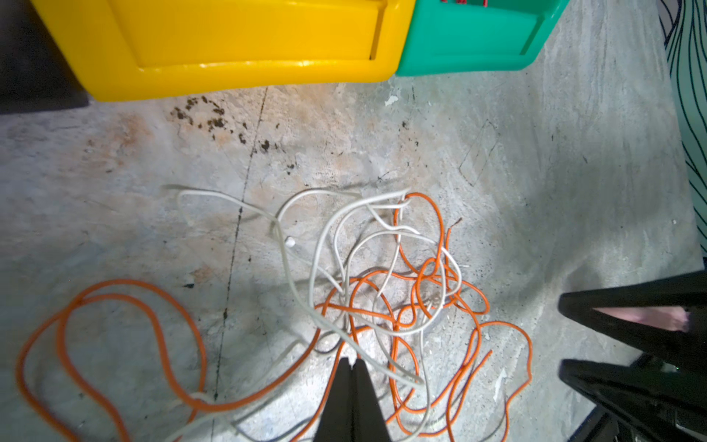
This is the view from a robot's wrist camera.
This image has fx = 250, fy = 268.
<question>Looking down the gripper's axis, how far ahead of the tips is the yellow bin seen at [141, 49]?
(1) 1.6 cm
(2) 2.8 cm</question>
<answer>(2) 2.8 cm</answer>
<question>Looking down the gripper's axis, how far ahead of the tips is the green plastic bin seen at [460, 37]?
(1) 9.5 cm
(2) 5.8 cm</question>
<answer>(1) 9.5 cm</answer>
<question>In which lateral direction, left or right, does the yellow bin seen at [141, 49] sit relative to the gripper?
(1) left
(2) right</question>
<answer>(1) left</answer>
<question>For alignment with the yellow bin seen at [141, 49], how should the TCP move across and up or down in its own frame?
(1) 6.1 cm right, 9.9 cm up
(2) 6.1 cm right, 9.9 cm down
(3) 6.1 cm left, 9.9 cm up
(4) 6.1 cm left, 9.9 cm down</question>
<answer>(3) 6.1 cm left, 9.9 cm up</answer>
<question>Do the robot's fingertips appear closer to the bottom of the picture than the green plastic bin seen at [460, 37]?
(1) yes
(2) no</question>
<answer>(1) yes</answer>
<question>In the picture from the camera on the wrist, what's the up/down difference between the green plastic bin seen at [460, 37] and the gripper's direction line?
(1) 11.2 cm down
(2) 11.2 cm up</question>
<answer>(2) 11.2 cm up</answer>
